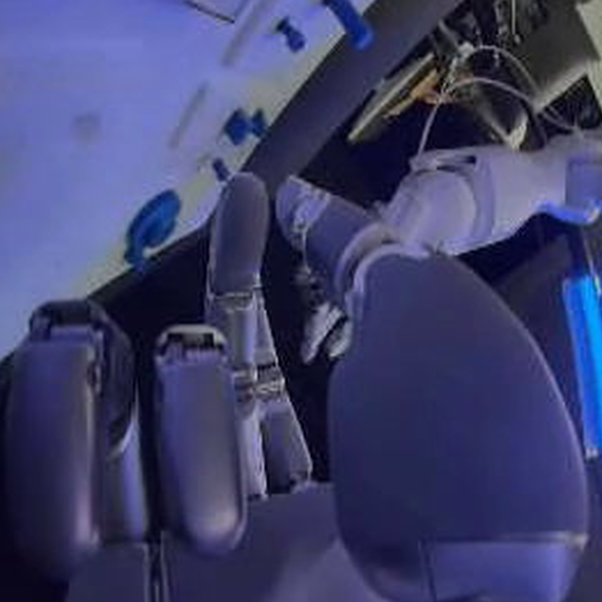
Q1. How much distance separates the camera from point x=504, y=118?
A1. About 1171 millimeters

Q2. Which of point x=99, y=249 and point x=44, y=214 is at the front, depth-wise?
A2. Point x=44, y=214

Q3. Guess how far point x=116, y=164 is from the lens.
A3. About 179 millimeters

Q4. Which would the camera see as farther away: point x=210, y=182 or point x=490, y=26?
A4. Point x=490, y=26

